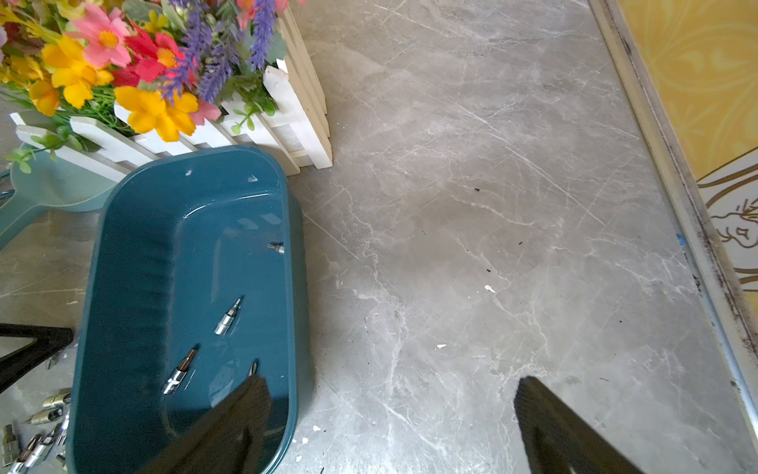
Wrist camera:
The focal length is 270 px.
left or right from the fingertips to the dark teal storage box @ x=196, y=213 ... Left
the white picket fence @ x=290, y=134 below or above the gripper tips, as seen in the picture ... Above
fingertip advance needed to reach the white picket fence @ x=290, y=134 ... 196 mm
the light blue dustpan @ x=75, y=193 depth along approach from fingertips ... 227 mm
